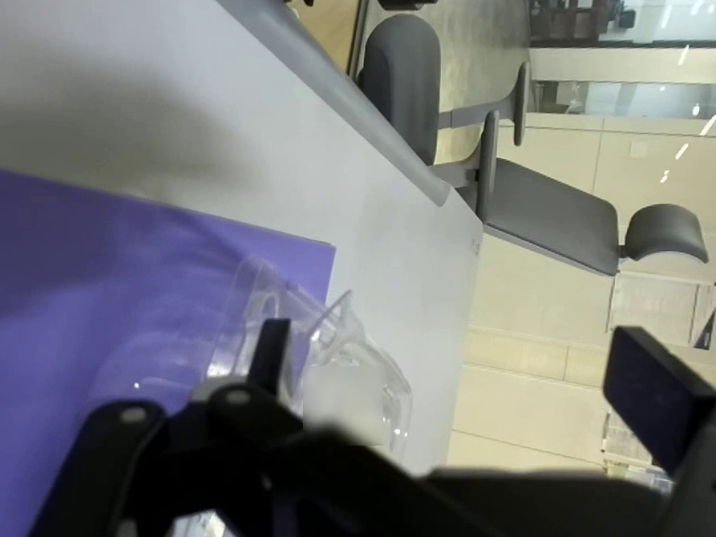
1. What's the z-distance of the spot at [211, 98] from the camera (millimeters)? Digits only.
236
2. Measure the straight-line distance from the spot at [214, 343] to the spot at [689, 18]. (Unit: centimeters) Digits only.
584.7
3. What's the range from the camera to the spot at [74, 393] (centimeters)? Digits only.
18.8
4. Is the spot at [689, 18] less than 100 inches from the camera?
no
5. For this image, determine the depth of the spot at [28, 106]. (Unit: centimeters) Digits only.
15.9
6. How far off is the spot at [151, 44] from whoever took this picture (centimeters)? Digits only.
20.0
